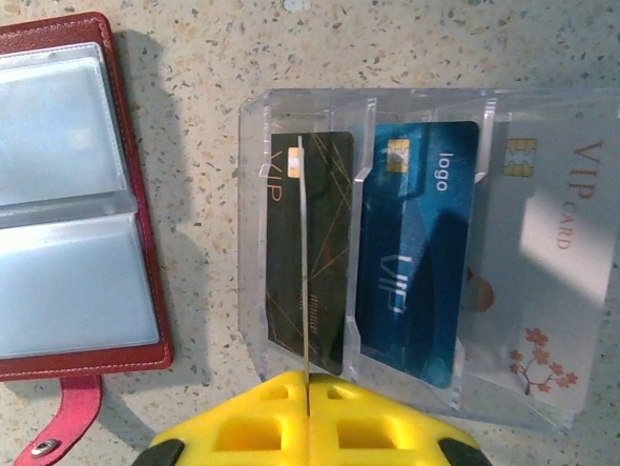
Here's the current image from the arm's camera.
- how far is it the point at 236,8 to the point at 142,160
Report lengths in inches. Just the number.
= 3.0
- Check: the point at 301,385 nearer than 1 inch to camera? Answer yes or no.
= no
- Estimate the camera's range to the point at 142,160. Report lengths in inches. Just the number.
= 7.2
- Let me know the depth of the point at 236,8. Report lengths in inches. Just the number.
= 6.6
